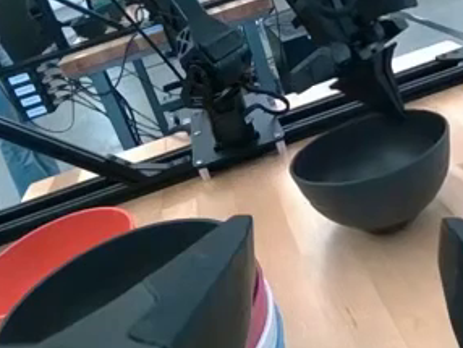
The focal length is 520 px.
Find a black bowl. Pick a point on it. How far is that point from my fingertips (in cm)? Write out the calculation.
Where the fingertips would meet: at (355, 243), depth ≈ 10.9 cm
Black bowl: at (361, 195), depth ≈ 43.0 cm
Ahead = object depth − fingertip depth = 43.0 − 10.9 = 32.1 cm
Right of the fingertips ≈ 3.6 cm
Down from the fingertips ≈ 1.5 cm
Straight-line distance = √(ahead² + right² + down²) = √(32.1² + 3.6² + 1.5²) = 32.3 cm
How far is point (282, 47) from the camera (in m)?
2.593
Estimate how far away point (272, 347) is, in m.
0.291
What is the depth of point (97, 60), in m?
1.954
